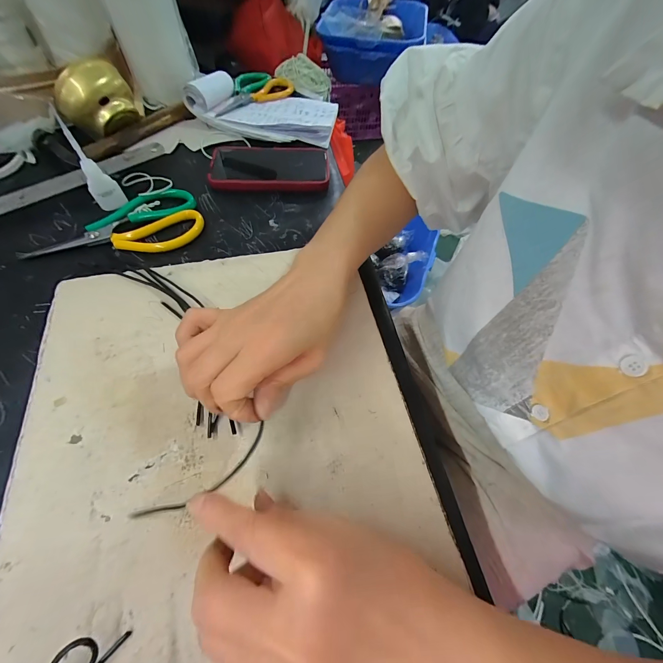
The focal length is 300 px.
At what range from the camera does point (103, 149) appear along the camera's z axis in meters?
0.417

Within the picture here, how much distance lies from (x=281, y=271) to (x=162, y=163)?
275 mm

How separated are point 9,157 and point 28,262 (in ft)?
0.646

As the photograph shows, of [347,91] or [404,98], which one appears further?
[347,91]

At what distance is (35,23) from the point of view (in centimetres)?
42.6

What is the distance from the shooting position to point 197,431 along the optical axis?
233 millimetres

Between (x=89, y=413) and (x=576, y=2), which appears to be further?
(x=89, y=413)

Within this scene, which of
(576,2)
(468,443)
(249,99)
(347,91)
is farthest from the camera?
(347,91)

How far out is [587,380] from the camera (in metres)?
0.200

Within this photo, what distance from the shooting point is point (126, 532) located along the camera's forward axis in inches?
7.86

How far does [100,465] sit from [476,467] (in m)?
0.361

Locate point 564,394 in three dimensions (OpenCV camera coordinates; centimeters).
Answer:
(16.6, 4.5, 21.3)

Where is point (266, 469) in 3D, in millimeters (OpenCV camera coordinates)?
(-49, 103, 224)

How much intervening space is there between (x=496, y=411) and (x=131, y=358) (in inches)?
12.72

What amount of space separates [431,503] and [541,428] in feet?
0.346

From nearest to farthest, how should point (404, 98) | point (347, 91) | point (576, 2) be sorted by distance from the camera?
1. point (576, 2)
2. point (404, 98)
3. point (347, 91)

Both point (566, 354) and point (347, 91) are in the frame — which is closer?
point (566, 354)

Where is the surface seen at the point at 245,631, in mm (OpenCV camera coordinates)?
(-34, 119, 118)

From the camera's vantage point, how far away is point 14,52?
42.7 centimetres

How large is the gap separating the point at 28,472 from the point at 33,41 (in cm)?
63.7

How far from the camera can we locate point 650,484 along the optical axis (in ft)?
0.582

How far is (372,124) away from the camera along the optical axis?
6.627 ft

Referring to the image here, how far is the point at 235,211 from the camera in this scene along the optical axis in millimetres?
394
